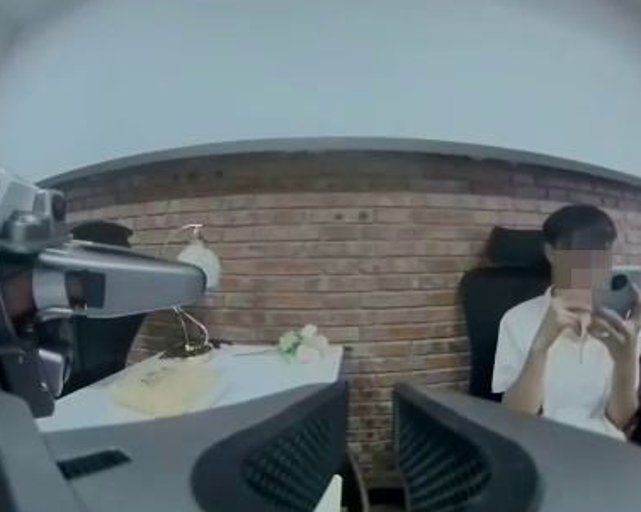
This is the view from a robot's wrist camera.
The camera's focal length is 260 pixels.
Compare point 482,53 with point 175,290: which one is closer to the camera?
point 175,290
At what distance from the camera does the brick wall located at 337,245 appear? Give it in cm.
Roughly 88.1 cm from the viewpoint.
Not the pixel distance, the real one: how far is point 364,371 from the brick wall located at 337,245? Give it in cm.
About 45.9 cm apart.
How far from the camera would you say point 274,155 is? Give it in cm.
I'd say 92.0 cm.
